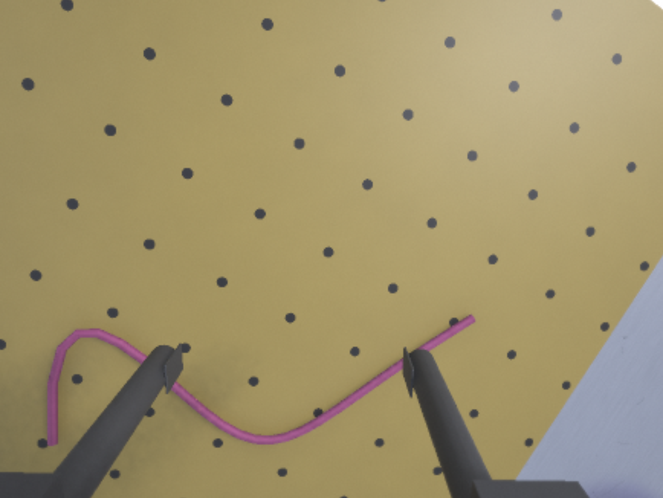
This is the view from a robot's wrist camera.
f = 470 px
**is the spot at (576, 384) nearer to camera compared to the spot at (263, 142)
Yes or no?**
No

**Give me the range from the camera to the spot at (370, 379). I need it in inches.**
10 inches

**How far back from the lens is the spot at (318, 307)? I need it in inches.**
10 inches

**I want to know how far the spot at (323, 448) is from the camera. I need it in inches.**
10 inches

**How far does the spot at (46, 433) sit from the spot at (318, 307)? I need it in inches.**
6 inches

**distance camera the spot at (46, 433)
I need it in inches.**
10 inches

